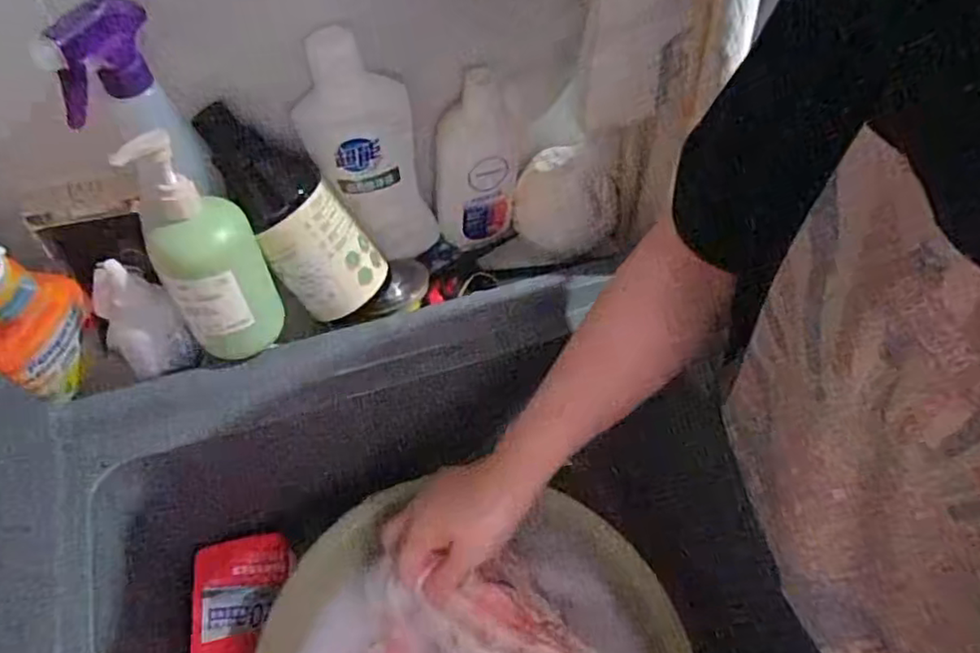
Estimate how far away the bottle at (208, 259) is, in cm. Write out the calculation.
Opposite edges: (149, 132), (249, 358)
True size ≈ 19.1 cm
Size in the image = √((249 - 149)² + (358 - 132)²) = 247 px
Focal length ≈ 630 px
Distance = focal length × true size / size in the image = 630 × 19.1 / 247 = 48.7 cm
